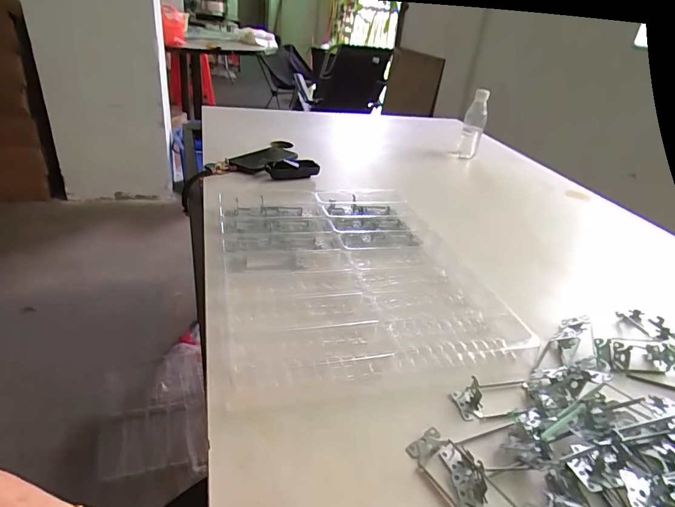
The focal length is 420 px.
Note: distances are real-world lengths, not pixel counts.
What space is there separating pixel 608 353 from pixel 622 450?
0.543ft

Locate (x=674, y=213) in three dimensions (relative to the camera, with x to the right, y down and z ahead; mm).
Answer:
(1131, -133, 1413)

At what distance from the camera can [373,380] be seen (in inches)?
16.99

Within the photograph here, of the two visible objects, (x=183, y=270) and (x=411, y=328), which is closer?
(x=411, y=328)

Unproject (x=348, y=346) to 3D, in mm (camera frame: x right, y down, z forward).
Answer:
(13, 106, 479)

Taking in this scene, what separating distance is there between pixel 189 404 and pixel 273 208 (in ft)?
2.332

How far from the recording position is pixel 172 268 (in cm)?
176.6

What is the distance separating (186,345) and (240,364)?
974mm

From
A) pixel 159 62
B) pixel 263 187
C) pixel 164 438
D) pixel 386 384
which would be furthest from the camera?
pixel 159 62

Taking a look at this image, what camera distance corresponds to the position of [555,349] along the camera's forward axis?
1.660 ft

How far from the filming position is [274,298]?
20.87 inches

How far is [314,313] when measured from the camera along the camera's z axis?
51.1 centimetres

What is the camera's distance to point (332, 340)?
47.6cm

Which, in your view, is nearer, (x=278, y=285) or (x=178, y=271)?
(x=278, y=285)

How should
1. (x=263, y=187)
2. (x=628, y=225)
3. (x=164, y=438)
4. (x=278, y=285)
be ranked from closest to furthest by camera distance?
(x=278, y=285) → (x=263, y=187) → (x=628, y=225) → (x=164, y=438)

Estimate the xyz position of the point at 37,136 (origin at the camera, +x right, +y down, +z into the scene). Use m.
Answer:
(-1.497, -0.586, 2.100)

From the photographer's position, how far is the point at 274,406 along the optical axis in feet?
1.289

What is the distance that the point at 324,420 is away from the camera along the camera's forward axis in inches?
15.46

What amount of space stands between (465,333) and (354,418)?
18.5 cm

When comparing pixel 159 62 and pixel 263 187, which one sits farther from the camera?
pixel 159 62

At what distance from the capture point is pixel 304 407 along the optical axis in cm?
40.0

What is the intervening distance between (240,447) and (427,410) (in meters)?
0.178

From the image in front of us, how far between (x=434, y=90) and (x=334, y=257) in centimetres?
225.3
